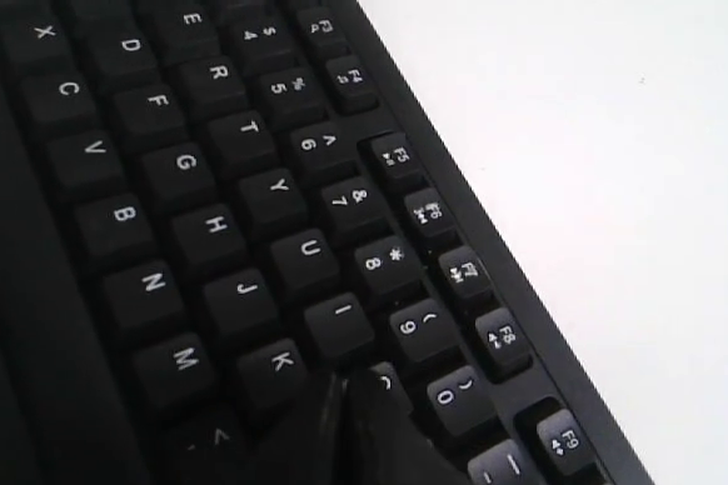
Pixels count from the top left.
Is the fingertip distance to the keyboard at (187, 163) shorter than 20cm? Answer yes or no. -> Yes.
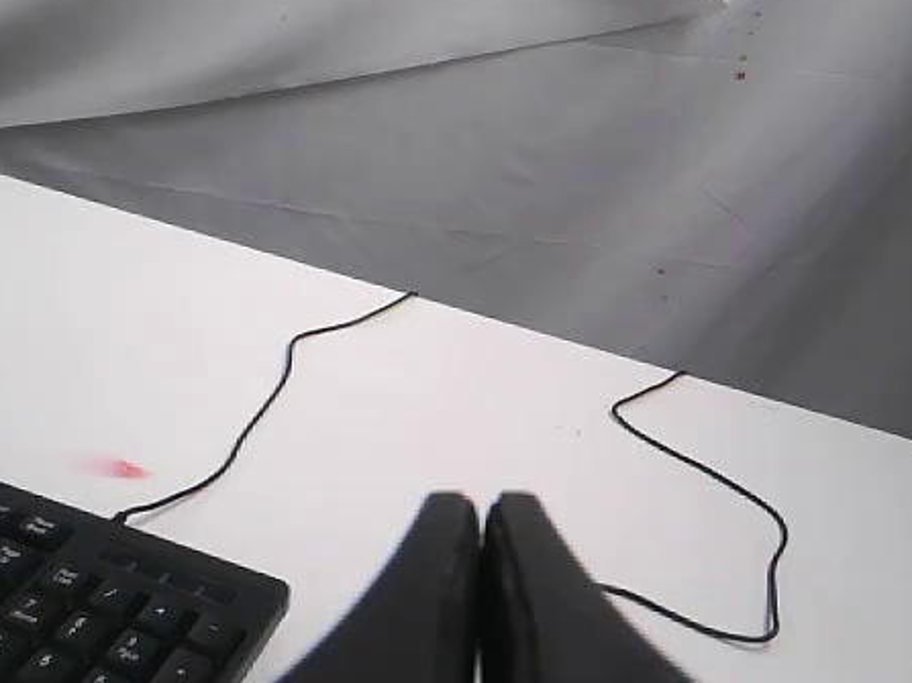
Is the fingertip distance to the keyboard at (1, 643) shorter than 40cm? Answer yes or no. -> Yes.
